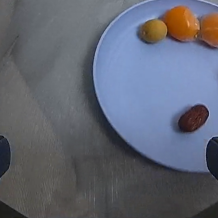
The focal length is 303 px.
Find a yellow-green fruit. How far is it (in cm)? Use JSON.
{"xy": [154, 31], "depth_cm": 32.2}
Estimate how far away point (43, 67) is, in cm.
31.6
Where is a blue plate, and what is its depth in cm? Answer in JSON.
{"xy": [138, 86], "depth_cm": 30.4}
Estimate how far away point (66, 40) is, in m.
0.336
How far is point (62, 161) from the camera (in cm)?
25.0
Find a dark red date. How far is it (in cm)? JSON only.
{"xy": [194, 118], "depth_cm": 27.1}
